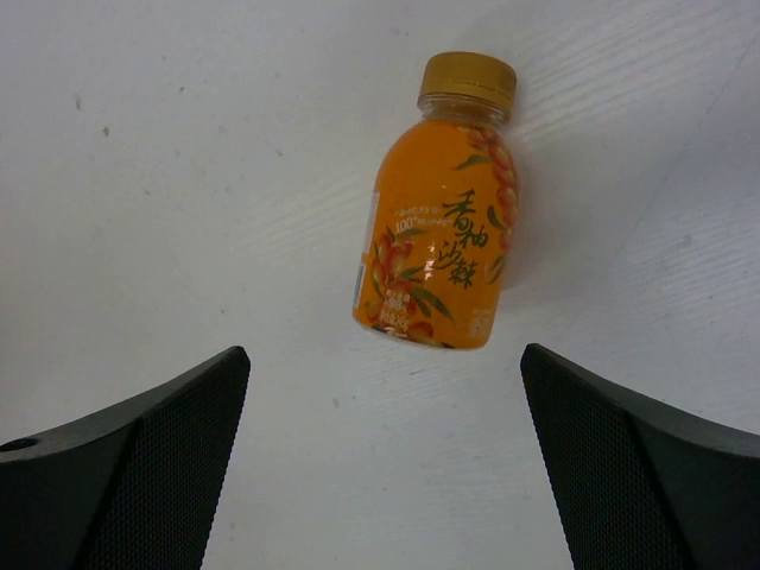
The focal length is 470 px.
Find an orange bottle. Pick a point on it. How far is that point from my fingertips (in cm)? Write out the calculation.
Where the fingertips would meet: at (385, 348), depth ~ 14.9 cm
Orange bottle: at (447, 189), depth ~ 17.5 cm
Forward = object depth - fingertip depth = 17.5 - 14.9 = 2.6 cm
Right of the fingertips ~ 2.3 cm
Down from the fingertips ~ -5.6 cm
Straight-line distance = sqrt(forward**2 + right**2 + down**2) = sqrt(2.6**2 + 2.3**2 + (-5.6)**2) = 6.6 cm
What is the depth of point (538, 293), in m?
0.237
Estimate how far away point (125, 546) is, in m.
0.082
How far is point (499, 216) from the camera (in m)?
0.182
